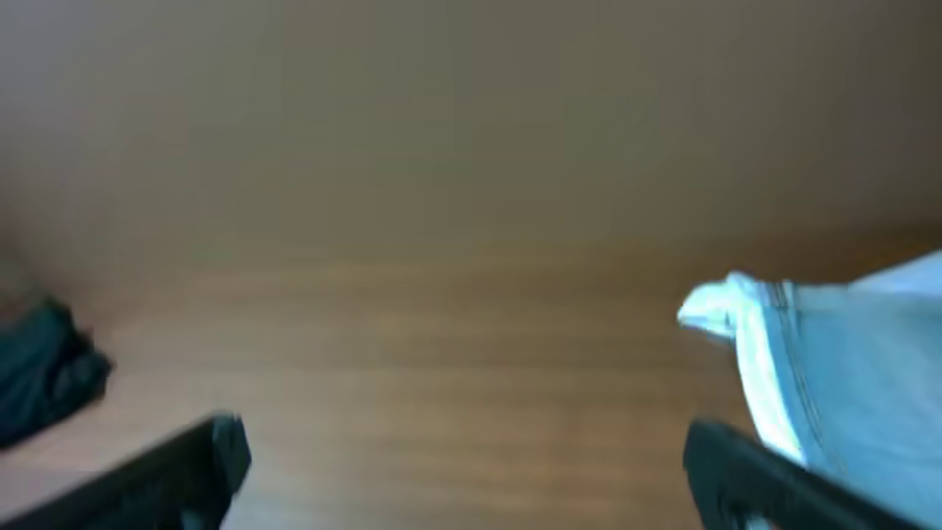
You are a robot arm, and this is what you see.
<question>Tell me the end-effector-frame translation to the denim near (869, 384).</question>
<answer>30.4 cm to the right, 16.2 cm down and 21.9 cm forward</answer>
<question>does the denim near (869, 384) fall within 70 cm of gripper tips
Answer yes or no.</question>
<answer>yes</answer>
